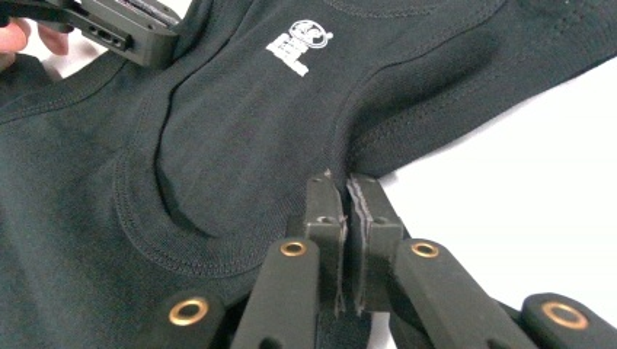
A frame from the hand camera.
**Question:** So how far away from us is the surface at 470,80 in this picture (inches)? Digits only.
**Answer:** 3.6

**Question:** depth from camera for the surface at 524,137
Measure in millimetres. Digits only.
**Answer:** 99

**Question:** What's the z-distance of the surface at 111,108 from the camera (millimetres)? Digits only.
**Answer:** 168

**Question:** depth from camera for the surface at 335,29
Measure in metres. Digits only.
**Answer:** 0.139

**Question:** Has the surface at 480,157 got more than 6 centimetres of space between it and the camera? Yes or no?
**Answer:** Yes

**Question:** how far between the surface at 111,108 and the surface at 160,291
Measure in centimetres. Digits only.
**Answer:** 11.6

